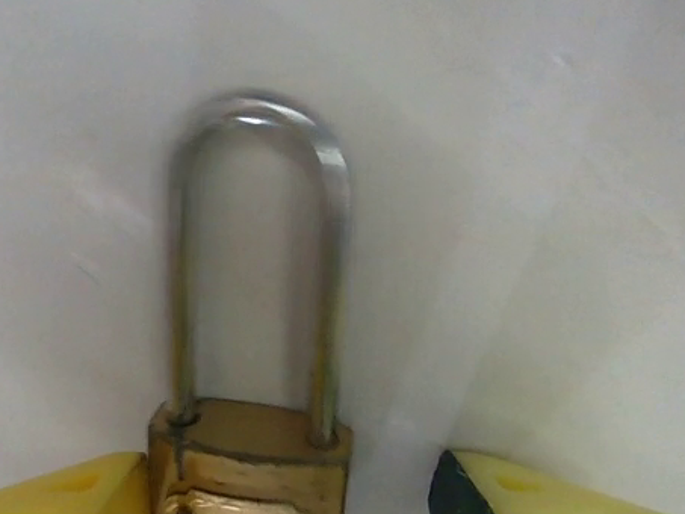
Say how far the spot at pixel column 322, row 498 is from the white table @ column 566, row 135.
5.8 centimetres
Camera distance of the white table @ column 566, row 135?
7.4 centimetres
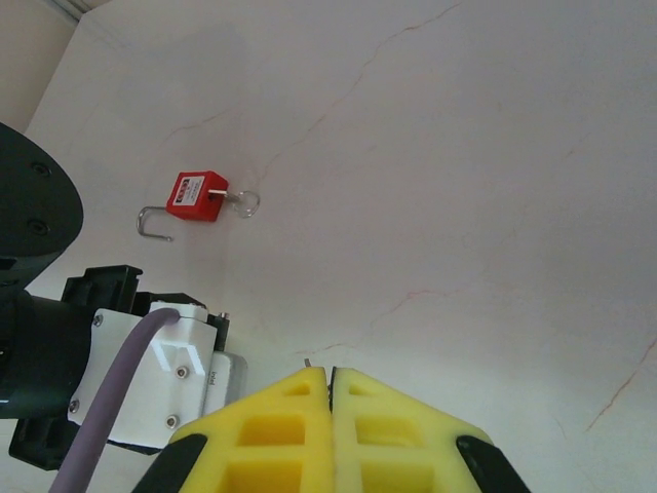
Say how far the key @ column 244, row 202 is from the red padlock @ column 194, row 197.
4.2 centimetres
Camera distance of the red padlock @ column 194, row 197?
33.3 centimetres
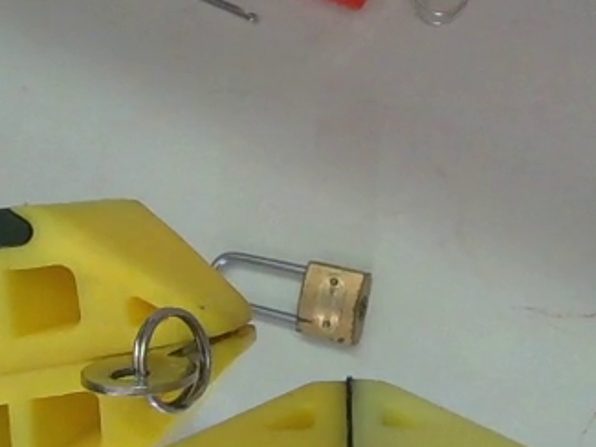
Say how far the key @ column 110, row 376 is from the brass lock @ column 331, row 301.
18.7 centimetres
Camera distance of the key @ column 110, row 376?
11.4 centimetres
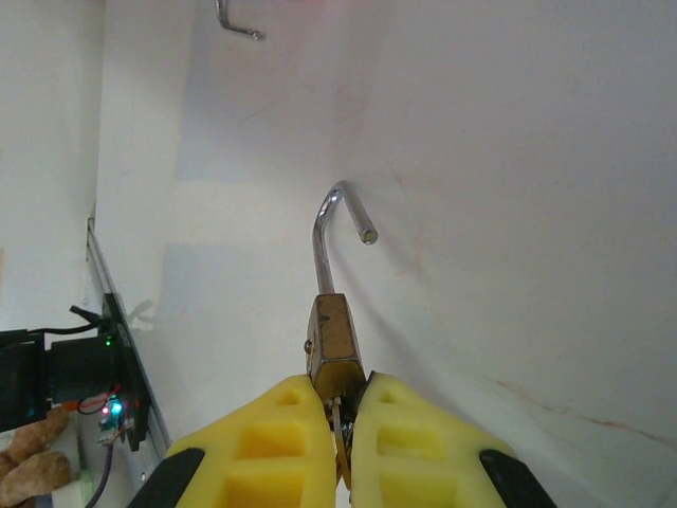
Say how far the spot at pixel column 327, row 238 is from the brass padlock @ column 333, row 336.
6.7 centimetres
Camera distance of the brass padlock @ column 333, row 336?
9.3 centimetres
